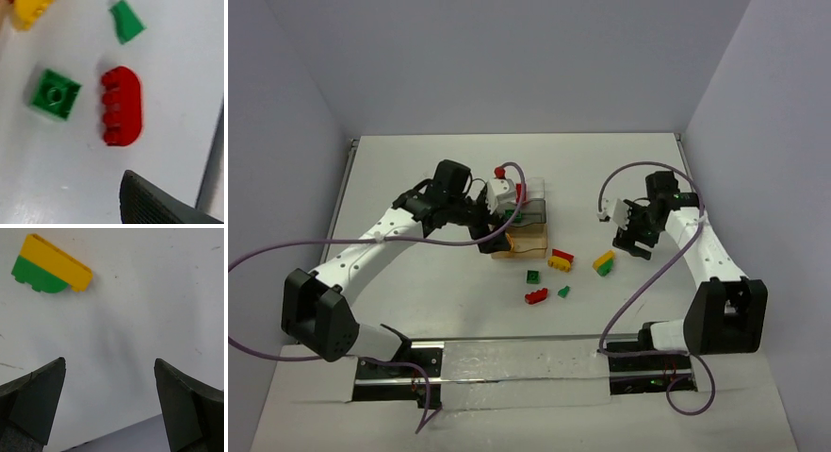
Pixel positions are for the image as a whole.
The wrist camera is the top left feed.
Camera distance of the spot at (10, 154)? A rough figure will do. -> around 12 in
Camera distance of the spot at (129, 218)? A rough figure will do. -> around 5 in
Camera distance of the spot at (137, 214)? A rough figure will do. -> around 5 in
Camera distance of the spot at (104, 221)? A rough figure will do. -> around 13 in
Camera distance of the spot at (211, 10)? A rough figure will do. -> around 16 in
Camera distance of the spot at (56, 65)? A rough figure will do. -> around 13 in
